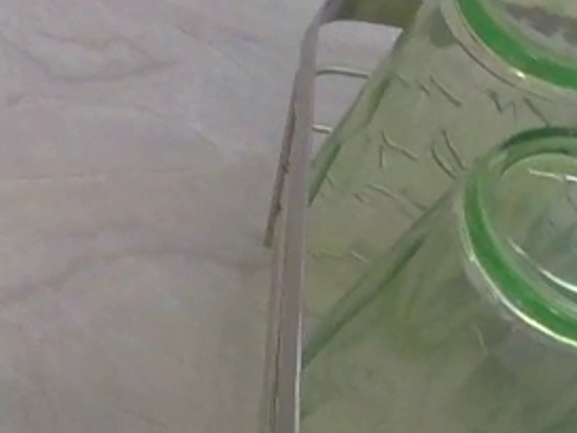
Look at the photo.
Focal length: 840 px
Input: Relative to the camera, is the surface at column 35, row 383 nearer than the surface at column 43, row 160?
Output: Yes.
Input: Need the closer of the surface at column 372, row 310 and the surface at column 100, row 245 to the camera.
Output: The surface at column 372, row 310.
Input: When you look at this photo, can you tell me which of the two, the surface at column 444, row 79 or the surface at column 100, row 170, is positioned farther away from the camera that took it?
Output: The surface at column 100, row 170.
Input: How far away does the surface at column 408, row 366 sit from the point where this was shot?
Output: 22.6 cm.
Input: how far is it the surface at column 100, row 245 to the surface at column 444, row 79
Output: 16.7 cm.
